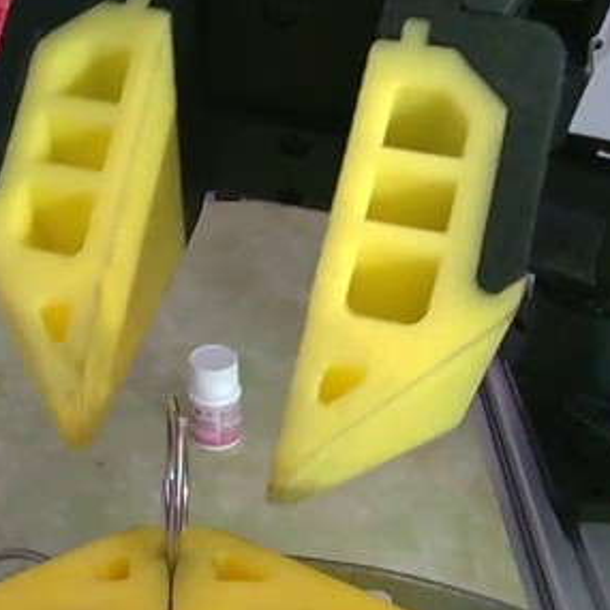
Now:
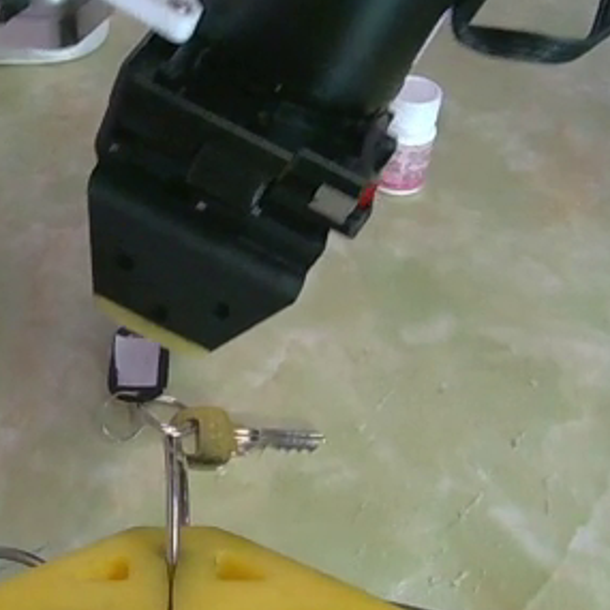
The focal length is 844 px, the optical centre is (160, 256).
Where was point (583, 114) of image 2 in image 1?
hidden
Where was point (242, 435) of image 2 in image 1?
out of view
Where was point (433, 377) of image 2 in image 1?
out of view
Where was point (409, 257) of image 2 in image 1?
[236, 511]
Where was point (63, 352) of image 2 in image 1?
out of view
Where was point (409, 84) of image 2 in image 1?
[209, 353]
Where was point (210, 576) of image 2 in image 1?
on the gripper
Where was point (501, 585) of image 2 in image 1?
out of view
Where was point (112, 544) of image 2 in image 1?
on the gripper
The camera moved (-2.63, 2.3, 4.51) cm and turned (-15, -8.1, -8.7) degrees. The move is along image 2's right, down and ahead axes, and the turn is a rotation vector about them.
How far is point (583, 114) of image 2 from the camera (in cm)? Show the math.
In image 1: hidden, so can't triangulate
Estimated depth: about 45.5 cm
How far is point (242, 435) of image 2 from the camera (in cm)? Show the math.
In image 1: out of view, so can't triangulate
Estimated depth: about 29.7 cm
